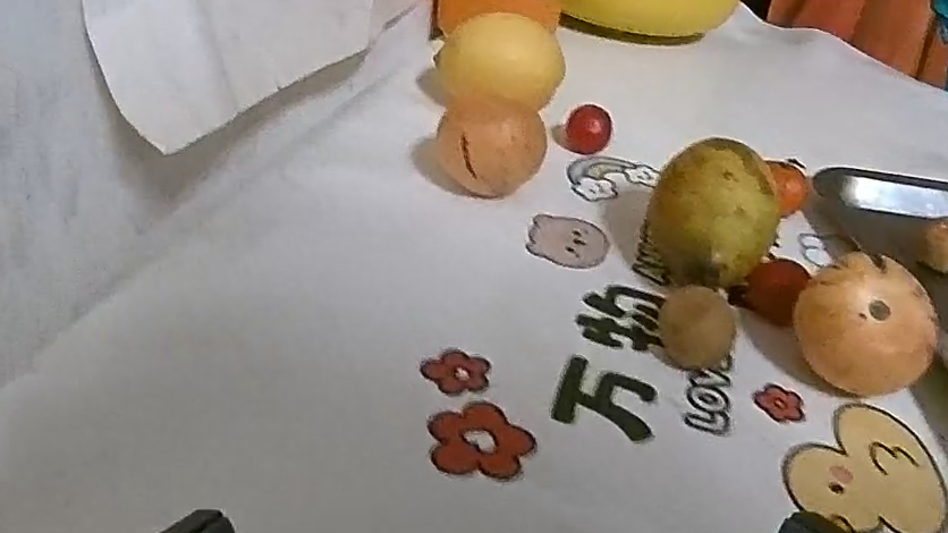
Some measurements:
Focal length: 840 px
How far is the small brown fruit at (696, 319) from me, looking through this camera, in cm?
From the lens, the small brown fruit at (696, 319) is about 27.6 centimeters away.
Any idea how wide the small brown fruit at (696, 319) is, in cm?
The small brown fruit at (696, 319) measures 2.6 centimeters across.
